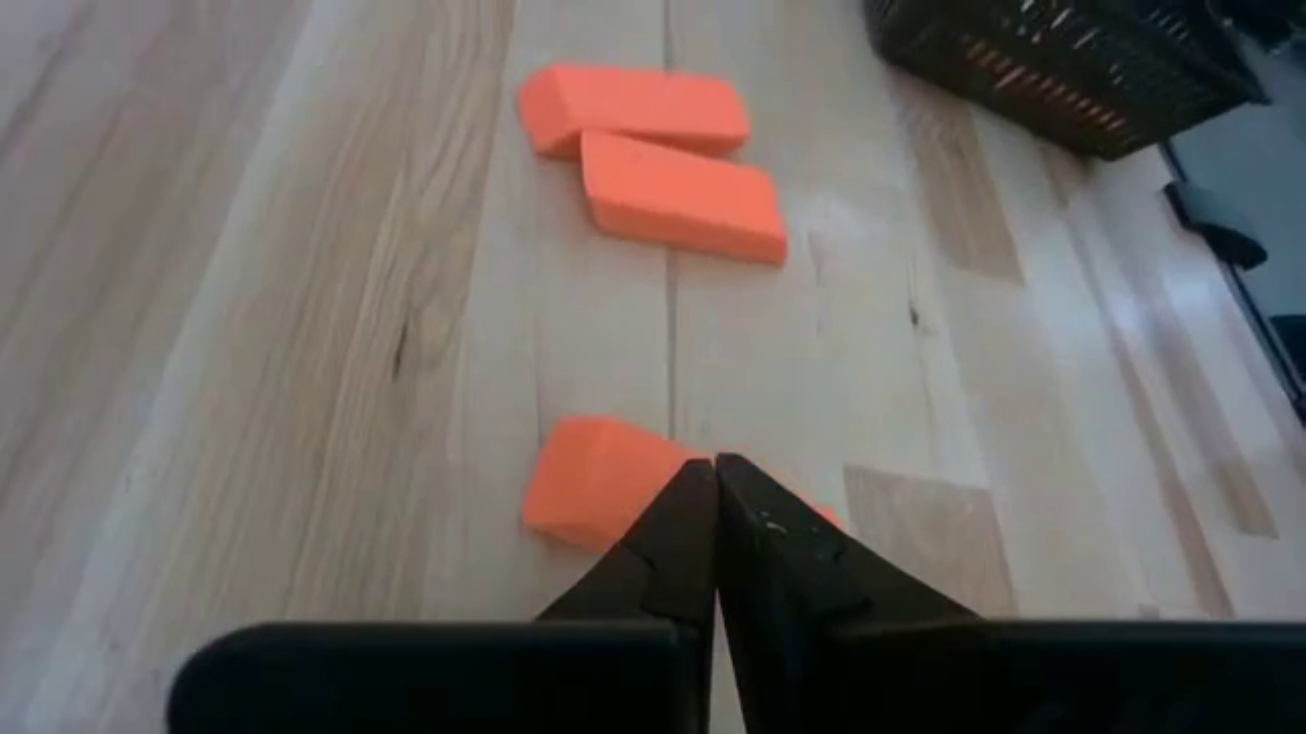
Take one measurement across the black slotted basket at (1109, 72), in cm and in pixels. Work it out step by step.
Physical size ~ 12.4 cm
Edges: (925, 79), (1253, 79)
Size in pixels = 1253 - 925 = 328 px
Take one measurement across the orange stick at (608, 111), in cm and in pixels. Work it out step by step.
Physical size ~ 6.0 cm
Edges: (519, 111), (745, 111)
Size in pixels = 745 - 519 = 226 px
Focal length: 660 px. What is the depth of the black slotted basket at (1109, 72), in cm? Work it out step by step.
Depth = focal length * physical size / size in pixels = 660 * 12.4 / 328 = 25.0 cm
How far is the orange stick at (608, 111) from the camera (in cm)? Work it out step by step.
Depth = focal length * physical size / size in pixels = 660 * 6.0 / 226 = 17.5 cm
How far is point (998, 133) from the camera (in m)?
0.261
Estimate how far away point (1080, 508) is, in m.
0.179
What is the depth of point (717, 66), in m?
0.202
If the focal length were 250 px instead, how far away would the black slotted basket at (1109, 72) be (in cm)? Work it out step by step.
Depth = focal length * physical size / size in pixels = 250 * 12.4 / 328 = 9.5 cm
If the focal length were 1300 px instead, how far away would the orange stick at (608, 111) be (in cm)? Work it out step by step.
Depth = focal length * physical size / size in pixels = 1300 * 6.0 / 226 = 34.5 cm
